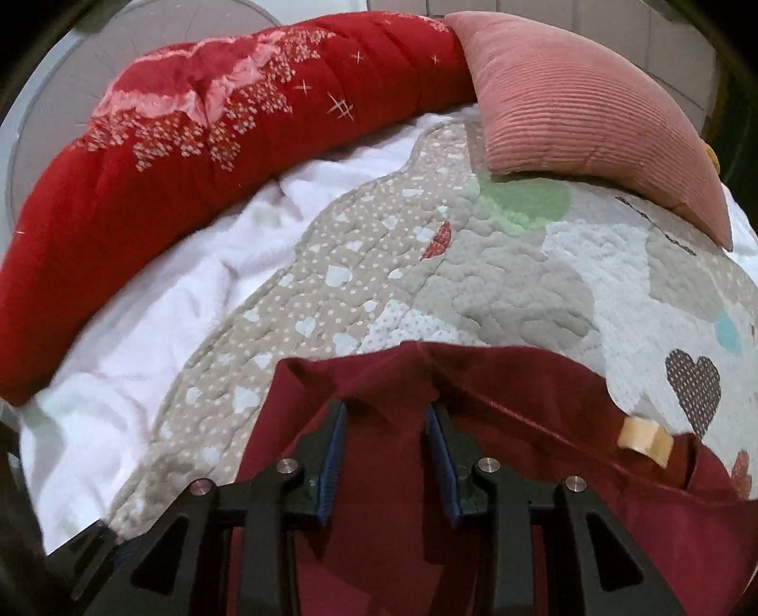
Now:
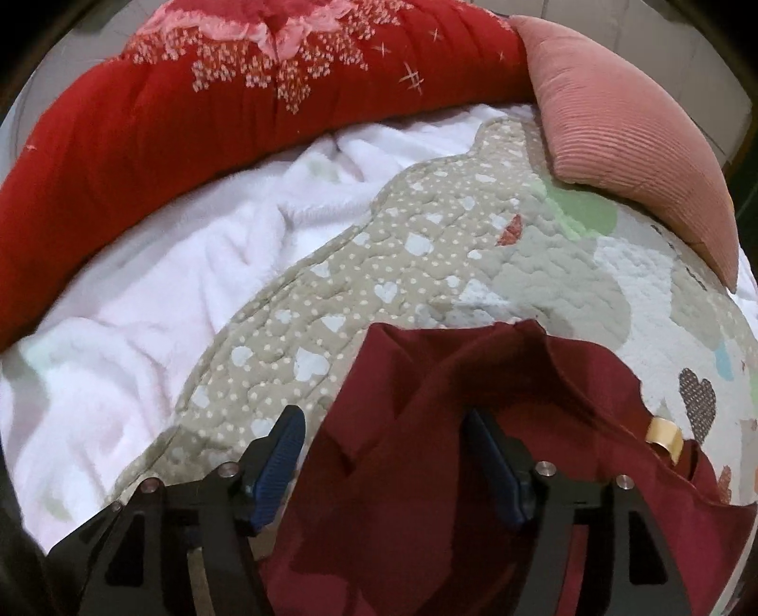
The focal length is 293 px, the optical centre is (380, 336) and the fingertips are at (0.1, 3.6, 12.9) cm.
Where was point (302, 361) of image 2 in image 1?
[239, 397]
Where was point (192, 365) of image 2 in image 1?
[159, 405]
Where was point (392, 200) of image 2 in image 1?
[316, 237]
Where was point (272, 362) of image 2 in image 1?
[215, 399]
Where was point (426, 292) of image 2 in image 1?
[342, 321]
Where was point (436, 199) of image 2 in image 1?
[358, 226]
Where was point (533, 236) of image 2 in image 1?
[464, 241]
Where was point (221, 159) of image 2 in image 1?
[175, 225]
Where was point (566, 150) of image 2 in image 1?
[495, 139]
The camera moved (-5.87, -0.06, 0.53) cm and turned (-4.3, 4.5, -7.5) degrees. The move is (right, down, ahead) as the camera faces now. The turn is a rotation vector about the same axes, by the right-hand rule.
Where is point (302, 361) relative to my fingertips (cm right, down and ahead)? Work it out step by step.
Match in image 1: (239, 397)
Lens distortion: too large to triangulate
Depth: about 14.2 cm
Right of the camera = (x - centre x) * depth / focal length = (302 - 380) * 14.2 / 293 = -3.8 cm
Down from the camera = (y - centre y) * depth / focal length = (361 - 336) * 14.2 / 293 = 1.2 cm
From the fingertips = (right, down, depth) - fingertips = (-3.8, 1.2, 14.2) - (0.1, 3.6, 12.9) = (-3.9, -2.4, 1.3) cm
If I closed now, would that point be between the fingertips? no
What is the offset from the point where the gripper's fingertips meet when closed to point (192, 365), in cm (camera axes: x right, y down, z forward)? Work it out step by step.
Match in image 1: (159, 405)
Lens distortion: too large to triangulate
Depth: about 14.3 cm
Right of the camera: about -10.8 cm
Down from the camera: about 1.7 cm
From the fingertips = (right, down, depth) - fingertips = (-10.8, 1.7, 14.3) - (0.1, 3.6, 12.9) = (-10.9, -1.9, 1.4) cm
If I closed now, would that point be between the fingertips? no
